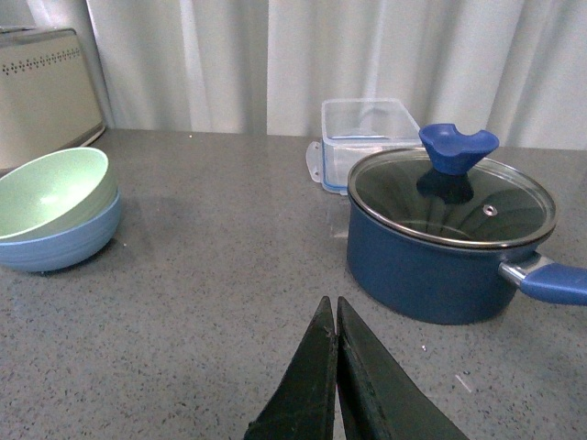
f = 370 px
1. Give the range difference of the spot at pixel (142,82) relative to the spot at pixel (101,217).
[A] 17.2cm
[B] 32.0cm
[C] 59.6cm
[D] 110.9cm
[B] 32.0cm
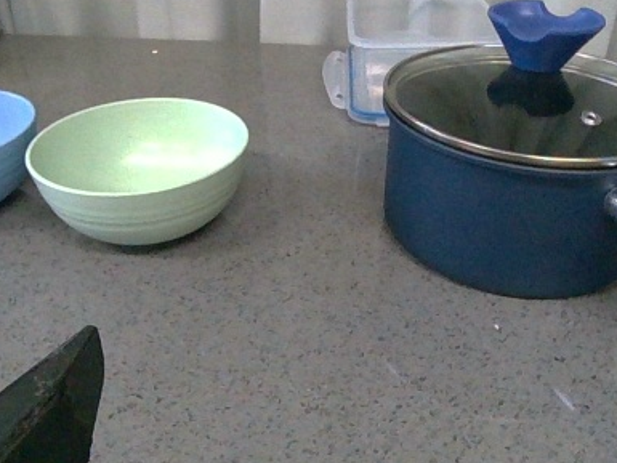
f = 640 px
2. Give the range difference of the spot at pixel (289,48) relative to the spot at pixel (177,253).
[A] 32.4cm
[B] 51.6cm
[A] 32.4cm
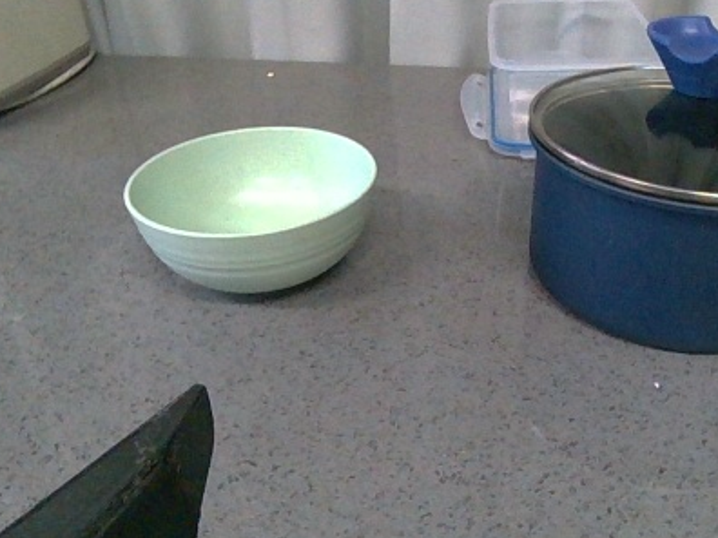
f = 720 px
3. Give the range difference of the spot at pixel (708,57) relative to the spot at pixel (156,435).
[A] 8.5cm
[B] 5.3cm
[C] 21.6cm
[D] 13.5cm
[C] 21.6cm
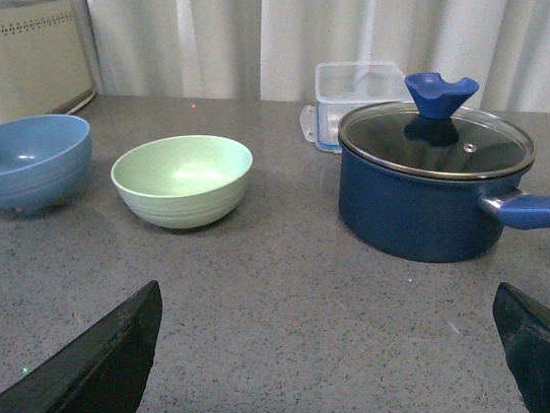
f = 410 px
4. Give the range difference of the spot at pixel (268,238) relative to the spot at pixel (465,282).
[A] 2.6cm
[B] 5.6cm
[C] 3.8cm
[B] 5.6cm
